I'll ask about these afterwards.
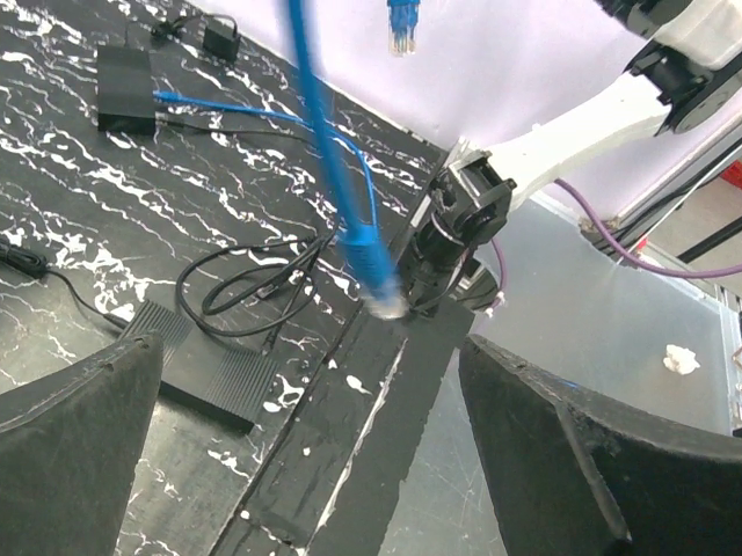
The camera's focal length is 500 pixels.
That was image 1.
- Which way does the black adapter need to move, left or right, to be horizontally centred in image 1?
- Right.
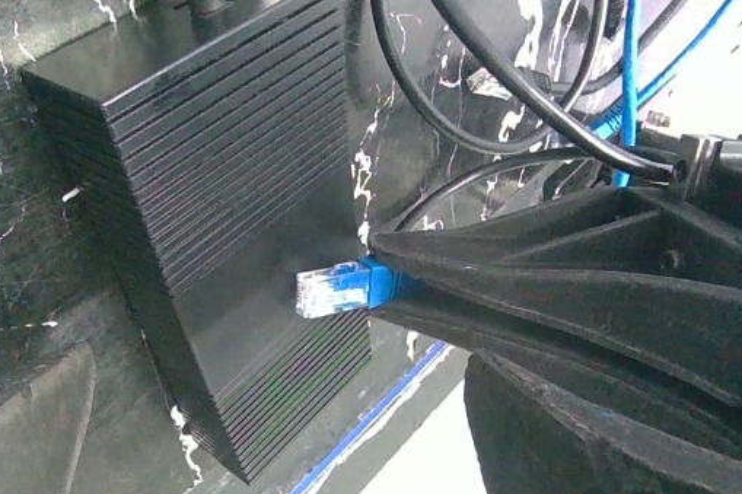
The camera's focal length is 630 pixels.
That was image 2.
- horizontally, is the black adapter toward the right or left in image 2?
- Left.
